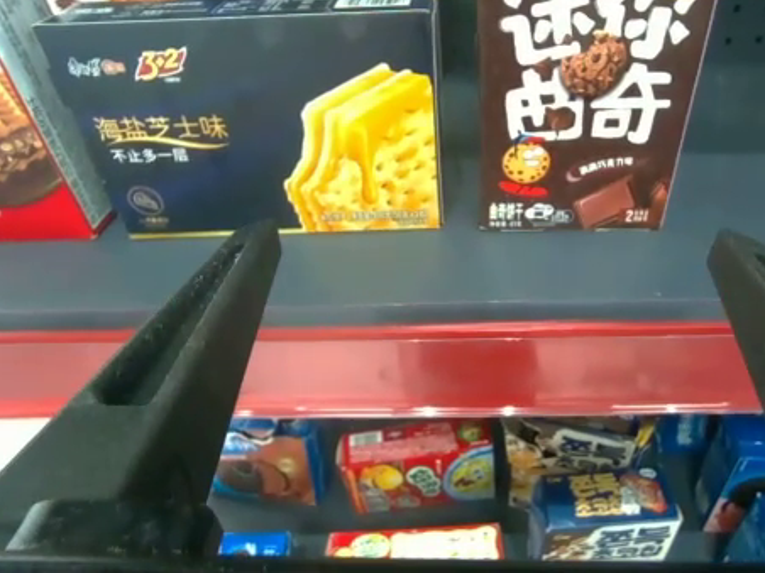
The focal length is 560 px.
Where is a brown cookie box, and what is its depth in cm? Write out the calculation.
Pixel: (594, 92)
Edges: (483, 97), (691, 97)
Apparent size = 691 - 483 = 208 px
True size ~ 8.7 cm
Depth = focal length * true size / apparent size = 560 * 8.7 / 208 = 23.4 cm
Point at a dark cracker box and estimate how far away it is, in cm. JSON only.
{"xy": [247, 117], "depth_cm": 24.1}
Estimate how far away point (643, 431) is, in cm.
50.7
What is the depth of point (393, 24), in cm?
21.6
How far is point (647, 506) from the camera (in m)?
0.436
